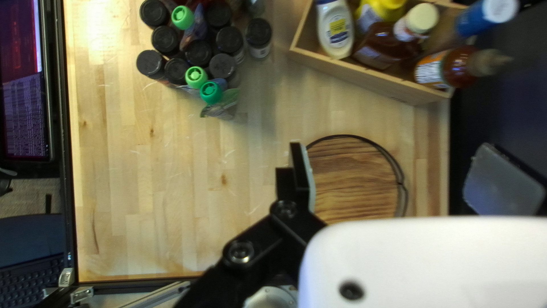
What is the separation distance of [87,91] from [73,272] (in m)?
0.365

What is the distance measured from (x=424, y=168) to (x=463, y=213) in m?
0.262

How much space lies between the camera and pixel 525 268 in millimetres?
67

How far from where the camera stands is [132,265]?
615mm

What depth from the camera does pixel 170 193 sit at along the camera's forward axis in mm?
609

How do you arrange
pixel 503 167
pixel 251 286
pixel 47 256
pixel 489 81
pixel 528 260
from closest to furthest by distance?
pixel 528 260, pixel 251 286, pixel 503 167, pixel 489 81, pixel 47 256

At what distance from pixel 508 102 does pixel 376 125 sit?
31.3 cm

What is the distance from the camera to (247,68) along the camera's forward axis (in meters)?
0.597

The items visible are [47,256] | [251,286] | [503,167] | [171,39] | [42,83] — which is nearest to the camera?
[251,286]

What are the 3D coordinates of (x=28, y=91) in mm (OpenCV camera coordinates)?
(-486, -117, 608)

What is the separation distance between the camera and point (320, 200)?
1.928 ft

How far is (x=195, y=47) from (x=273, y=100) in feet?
0.606

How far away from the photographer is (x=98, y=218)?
0.609 metres

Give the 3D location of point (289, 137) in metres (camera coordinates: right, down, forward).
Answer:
(0.043, -0.026, 0.606)

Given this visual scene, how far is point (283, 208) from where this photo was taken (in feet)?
0.346

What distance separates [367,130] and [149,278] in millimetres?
537

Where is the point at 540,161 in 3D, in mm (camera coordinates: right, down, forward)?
(530, 23, 586)

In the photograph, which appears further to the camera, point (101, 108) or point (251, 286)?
point (101, 108)

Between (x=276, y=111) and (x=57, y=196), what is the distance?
141.8 cm

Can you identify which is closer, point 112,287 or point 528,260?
point 528,260

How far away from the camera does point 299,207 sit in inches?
4.19

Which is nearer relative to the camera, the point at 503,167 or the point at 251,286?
the point at 251,286

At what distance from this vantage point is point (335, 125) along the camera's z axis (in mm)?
606
